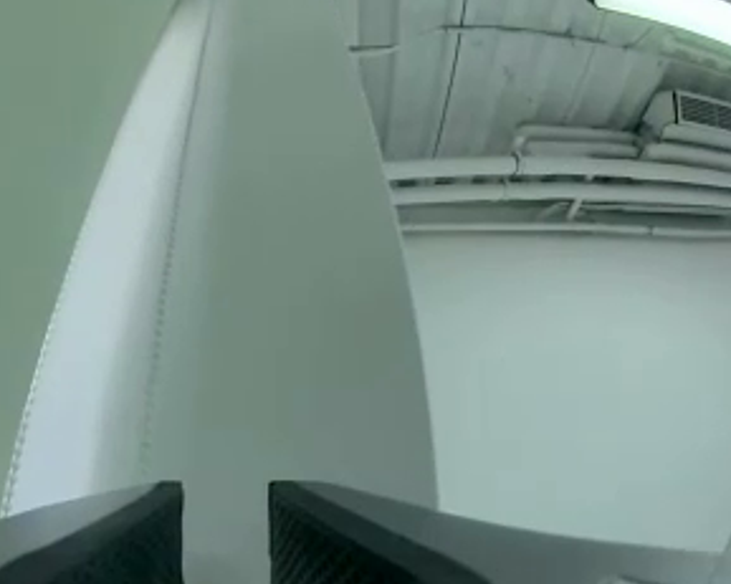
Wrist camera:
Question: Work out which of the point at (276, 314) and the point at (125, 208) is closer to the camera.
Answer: The point at (276, 314)

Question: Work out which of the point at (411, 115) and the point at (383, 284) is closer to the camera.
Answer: The point at (383, 284)

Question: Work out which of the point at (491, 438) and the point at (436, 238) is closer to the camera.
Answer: The point at (491, 438)

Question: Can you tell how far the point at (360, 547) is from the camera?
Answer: About 2.8 inches

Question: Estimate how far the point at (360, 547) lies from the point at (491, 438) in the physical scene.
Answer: About 66.8 inches

